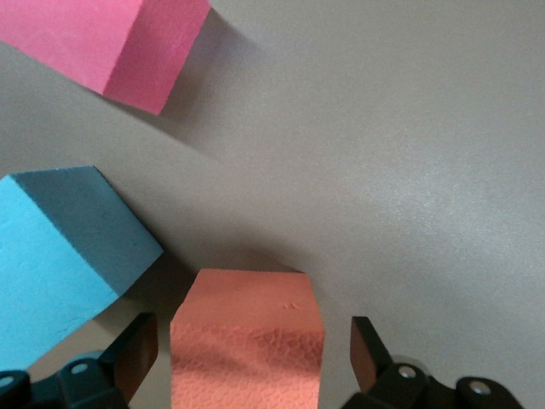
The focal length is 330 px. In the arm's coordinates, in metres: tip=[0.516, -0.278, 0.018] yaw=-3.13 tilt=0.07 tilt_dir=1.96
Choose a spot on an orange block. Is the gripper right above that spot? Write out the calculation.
Orange block: at (248, 342)
Going straight down, the gripper lands at: (254, 333)
Offset right in the image ≈ -0.001 m
Offset up in the image ≈ 0.016 m (measured parallel to the ground, though from here the point appears below the landing spot)
Image right, in the arm's axes = (cos(yaw), sin(yaw)) = (cos(-3.13), sin(-3.13)) = (-1.000, -0.012)
Image up, in the arm's axes = (-sin(yaw), cos(yaw)) = (0.012, -1.000)
Move = offset right × image right + offset up × image up = -0.001 × (-1.000, -0.012) + 0.016 × (0.012, -1.000) = (0.001, -0.016) m
Target = tip + move = (0.516, -0.278) + (0.001, -0.016) = (0.517, -0.294) m
Length of the move = √(0.001² + (-0.016)²) = 0.016 m
Lined up (within 0.02 m)? 0.016 < 0.02, so yes
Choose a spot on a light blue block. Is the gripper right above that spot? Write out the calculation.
Light blue block: at (64, 256)
Going straight down, the gripper lands at: (254, 333)
Offset right in the image ≈ -0.068 m
Offset up in the image ≈ 0.051 m
Image right, in the arm's axes = (cos(yaw), sin(yaw)) = (cos(-3.13), sin(-3.13)) = (-1.000, -0.012)
Image up, in the arm's axes = (-sin(yaw), cos(yaw)) = (0.012, -1.000)
Move = offset right × image right + offset up × image up = -0.068 × (-1.000, -0.012) + 0.051 × (0.012, -1.000) = (0.069, -0.050) m
Target = tip + move = (0.516, -0.278) + (0.069, -0.050) = (0.585, -0.328) m
Length of the move = √(0.069² + (-0.050)²) = 0.085 m
Lined up (within 0.02 m)? 0.085 ≥ 0.02, so no
